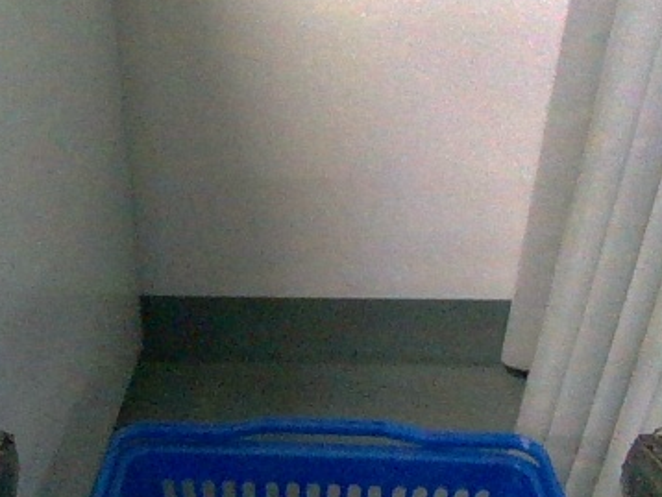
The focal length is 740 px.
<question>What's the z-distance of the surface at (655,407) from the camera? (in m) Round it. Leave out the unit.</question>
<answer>0.61</answer>
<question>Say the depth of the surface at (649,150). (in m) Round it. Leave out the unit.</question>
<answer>0.61</answer>
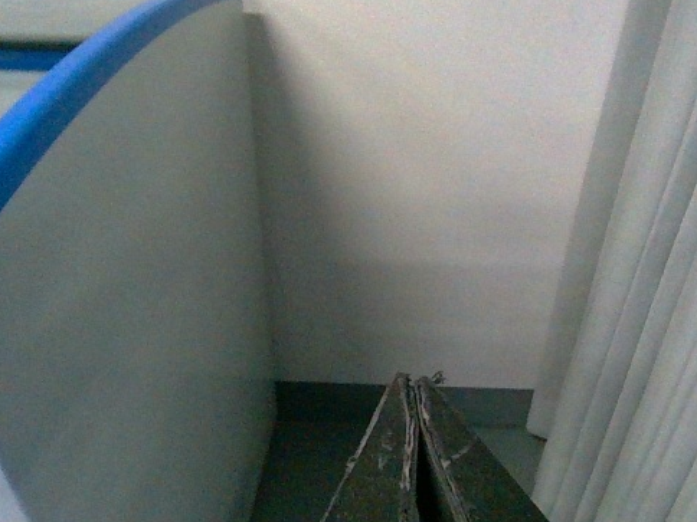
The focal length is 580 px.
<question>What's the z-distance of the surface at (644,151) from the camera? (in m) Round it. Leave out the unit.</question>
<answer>0.61</answer>
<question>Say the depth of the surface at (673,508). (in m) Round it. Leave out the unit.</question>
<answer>0.57</answer>
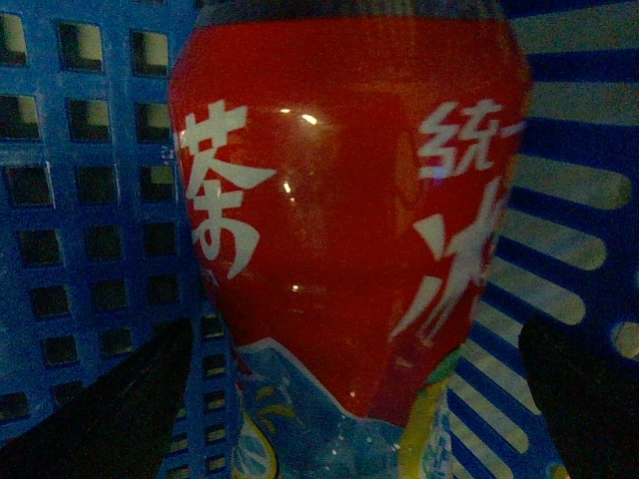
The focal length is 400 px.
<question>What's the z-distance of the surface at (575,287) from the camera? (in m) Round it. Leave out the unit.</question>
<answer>0.09</answer>
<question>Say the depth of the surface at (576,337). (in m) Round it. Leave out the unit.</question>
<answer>0.09</answer>
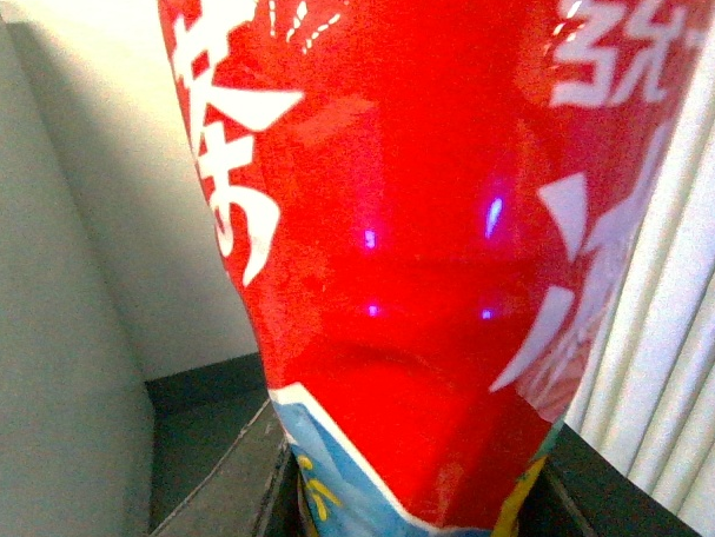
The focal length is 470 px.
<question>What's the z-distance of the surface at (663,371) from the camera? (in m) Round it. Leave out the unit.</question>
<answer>0.40</answer>
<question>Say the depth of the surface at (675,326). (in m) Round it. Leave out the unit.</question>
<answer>0.38</answer>
